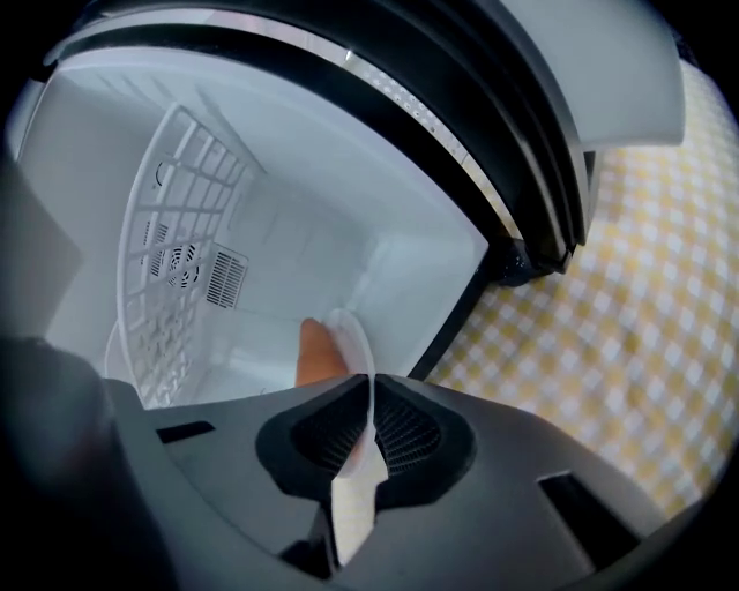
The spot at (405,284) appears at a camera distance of 14.6 centimetres.
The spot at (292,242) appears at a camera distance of 25.0 centimetres.
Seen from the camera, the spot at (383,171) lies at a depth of 7.7 centimetres.
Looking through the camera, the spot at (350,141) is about 6.4 centimetres away.
